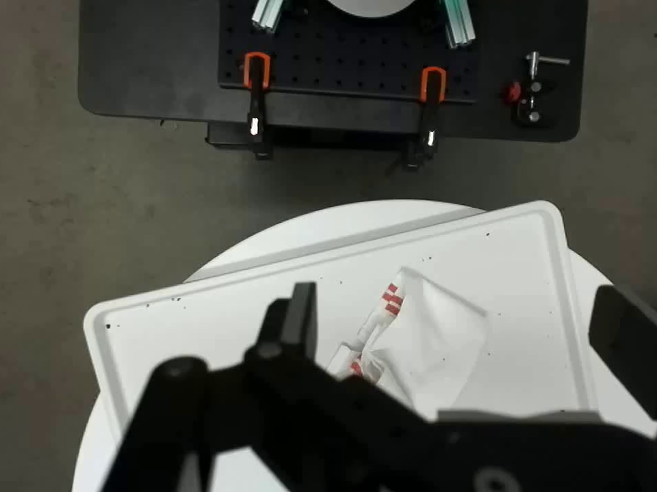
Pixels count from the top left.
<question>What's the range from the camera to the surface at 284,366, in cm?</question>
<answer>It's 11.0 cm away.</answer>
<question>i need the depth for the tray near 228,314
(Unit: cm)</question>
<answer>Its depth is about 70.7 cm.</answer>
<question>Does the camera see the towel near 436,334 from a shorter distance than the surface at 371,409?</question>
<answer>No</answer>
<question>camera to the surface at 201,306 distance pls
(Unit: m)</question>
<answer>0.706 m.</answer>
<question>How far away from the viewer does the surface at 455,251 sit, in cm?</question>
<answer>Close to 69.6 cm.</answer>
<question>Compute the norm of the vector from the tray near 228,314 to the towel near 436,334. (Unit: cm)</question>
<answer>Close to 29.0 cm.</answer>
